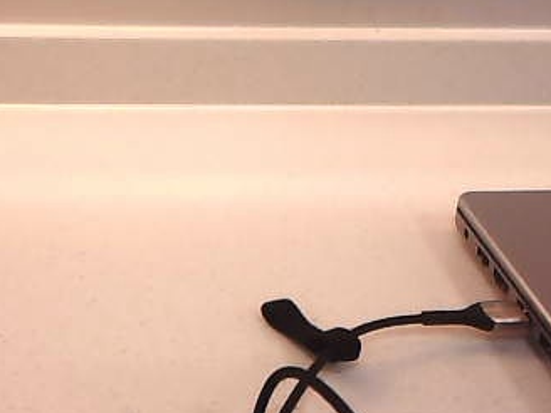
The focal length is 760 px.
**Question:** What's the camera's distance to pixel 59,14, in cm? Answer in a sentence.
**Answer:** In camera coordinates, pixel 59,14 has a depth of 49.5 cm.

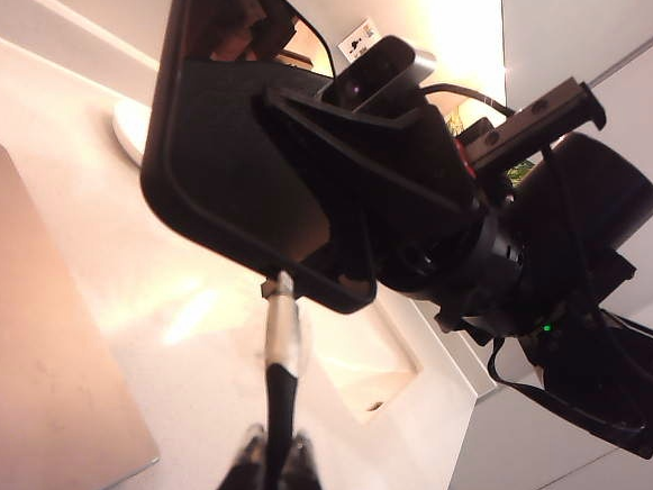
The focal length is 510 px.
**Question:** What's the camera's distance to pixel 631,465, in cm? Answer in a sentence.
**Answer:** In camera coordinates, pixel 631,465 has a depth of 199.6 cm.

